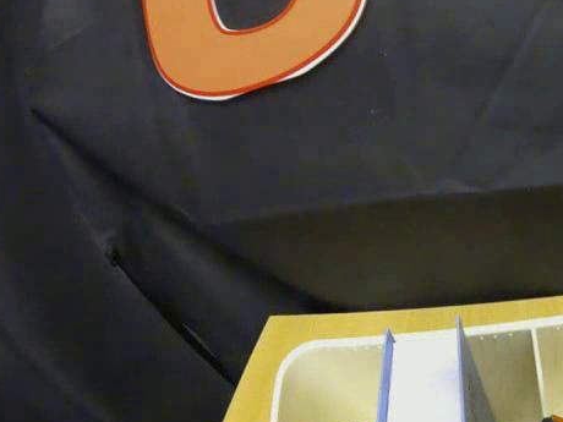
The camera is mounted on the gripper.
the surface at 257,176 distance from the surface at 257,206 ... 4.2 cm.
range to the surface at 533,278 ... 35.6 cm.
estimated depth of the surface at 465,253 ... 37.5 cm.
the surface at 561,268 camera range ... 33.2 cm.
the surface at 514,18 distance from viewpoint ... 24.3 cm.
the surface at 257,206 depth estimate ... 45.7 cm.
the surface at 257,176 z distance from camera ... 43.4 cm.
